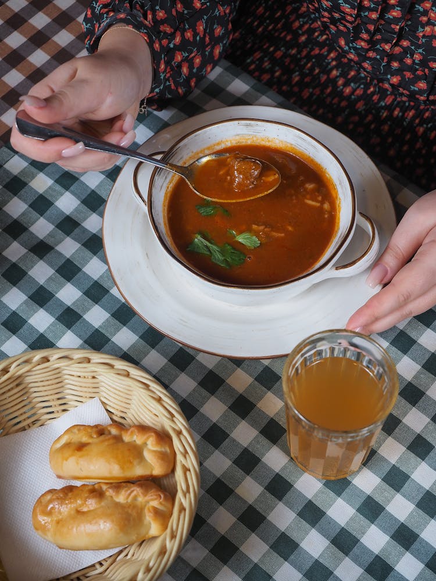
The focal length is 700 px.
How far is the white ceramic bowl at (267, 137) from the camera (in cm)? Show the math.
Opposite edges: (166, 254), (346, 169)
Physical span ≈ 15.9 cm
Apparent span = √((346 - 166)² + (254 - 169)²) = 199 px
Depth = focal length × physical span / apparent span = 700 × 15.9 / 199 = 55.9 cm
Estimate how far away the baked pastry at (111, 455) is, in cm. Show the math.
Opposite edges: (49, 452), (175, 452)
Physical span ≈ 8.8 cm
Apparent span = 175 - 49 = 126 px
Depth = focal length × physical span / apparent span = 700 × 8.8 / 126 = 48.9 cm
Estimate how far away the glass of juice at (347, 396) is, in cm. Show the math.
Opposite edges: (338, 330), (338, 479)
Physical span ≈ 10.9 cm
Apparent span = 479 - 330 = 149 px
Depth = focal length × physical span / apparent span = 700 × 10.9 / 149 = 51.2 cm
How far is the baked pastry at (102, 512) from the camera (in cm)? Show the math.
Opposite edges: (31, 520), (172, 512)
Physical span ≈ 9.7 cm
Apparent span = √((172 - 31)² + (520 - 512)²) = 141 px
Depth = focal length × physical span / apparent span = 700 × 9.7 / 141 = 48.2 cm
